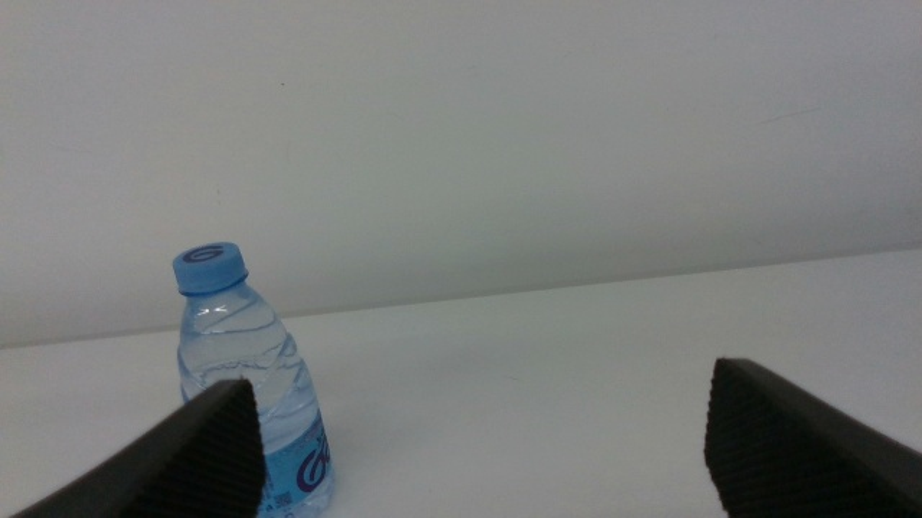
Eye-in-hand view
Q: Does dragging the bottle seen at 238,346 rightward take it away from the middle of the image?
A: No.
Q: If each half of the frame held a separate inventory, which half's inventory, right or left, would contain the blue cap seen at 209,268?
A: Left.
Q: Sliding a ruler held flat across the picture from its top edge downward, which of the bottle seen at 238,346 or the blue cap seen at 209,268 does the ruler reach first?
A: The blue cap.
